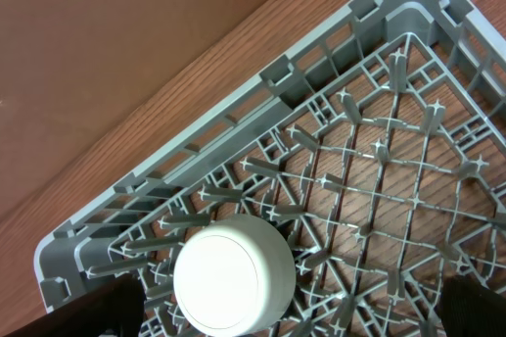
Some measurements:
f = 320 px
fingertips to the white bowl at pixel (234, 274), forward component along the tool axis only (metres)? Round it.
0.14 metres ahead.
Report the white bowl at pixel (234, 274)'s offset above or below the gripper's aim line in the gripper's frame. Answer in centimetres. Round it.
Shift 12 centimetres down.
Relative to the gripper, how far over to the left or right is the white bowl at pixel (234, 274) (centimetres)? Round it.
5 centimetres left, approximately.
